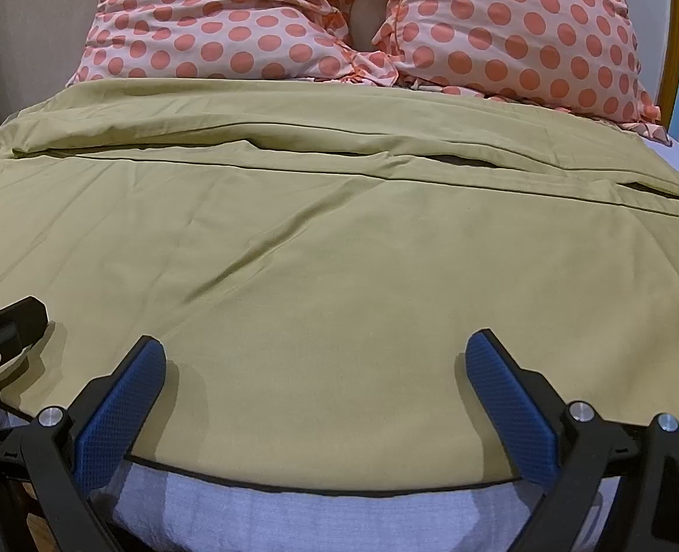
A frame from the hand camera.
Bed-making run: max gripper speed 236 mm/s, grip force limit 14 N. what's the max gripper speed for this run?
The max gripper speed is 236 mm/s.
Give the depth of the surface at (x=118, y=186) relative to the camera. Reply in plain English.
The surface at (x=118, y=186) sits about 19.6 cm away.
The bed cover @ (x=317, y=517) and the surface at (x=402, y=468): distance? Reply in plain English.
About 2.7 cm, straight-line.
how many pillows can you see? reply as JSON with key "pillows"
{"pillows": 2}
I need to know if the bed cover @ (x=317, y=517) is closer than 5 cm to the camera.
No.
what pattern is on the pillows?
They have coral-pink polka dots on a paler pink background.
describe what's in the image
A bed with a yellow-green cover over a pale bluish sheet and two pink dotted pillows at the far end, with black and blue gripper fingers in the foreground.
